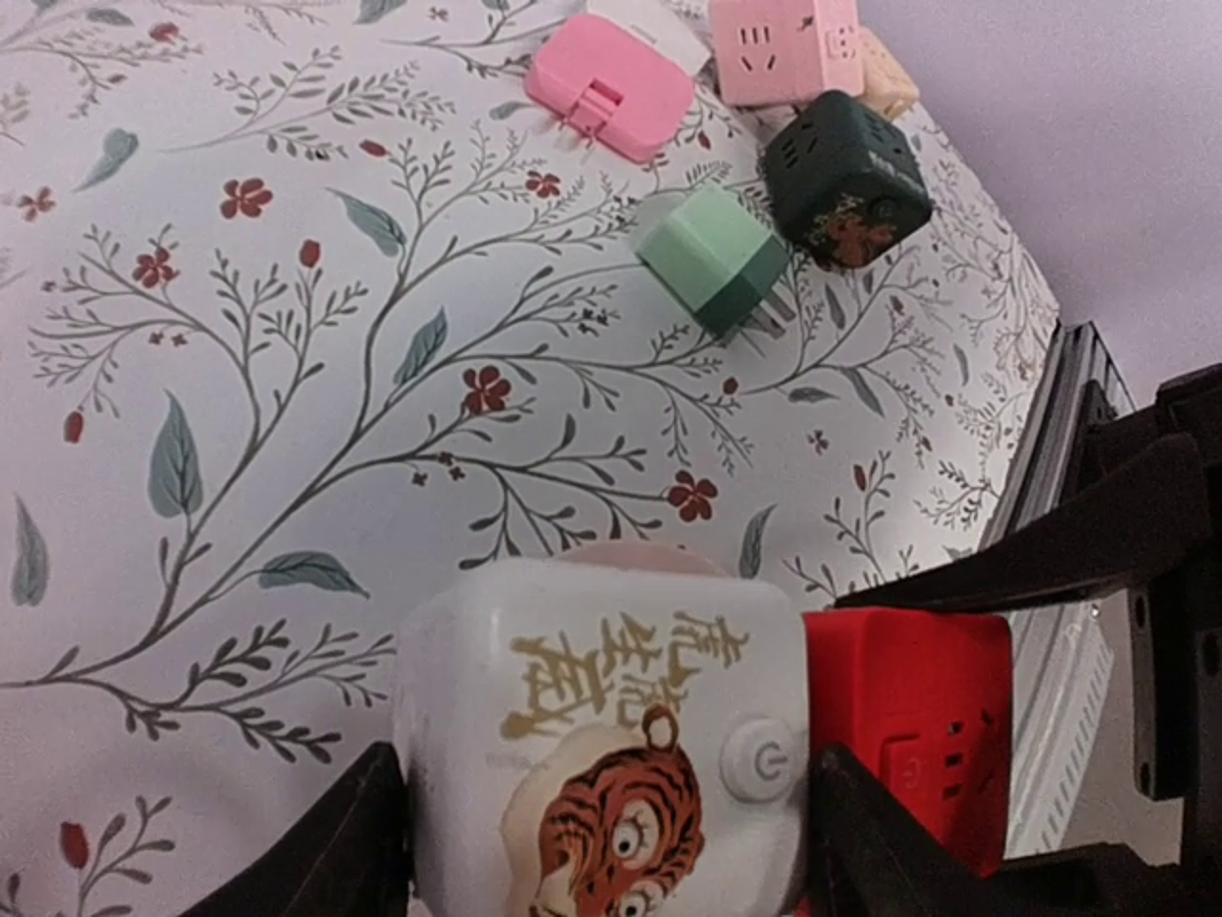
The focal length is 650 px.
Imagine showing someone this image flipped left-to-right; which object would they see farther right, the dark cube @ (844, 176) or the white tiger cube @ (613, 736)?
the white tiger cube

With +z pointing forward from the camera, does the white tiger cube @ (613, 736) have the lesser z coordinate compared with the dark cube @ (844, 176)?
yes

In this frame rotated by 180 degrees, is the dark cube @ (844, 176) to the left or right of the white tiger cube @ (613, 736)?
left

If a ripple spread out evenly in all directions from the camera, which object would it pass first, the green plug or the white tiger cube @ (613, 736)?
the white tiger cube

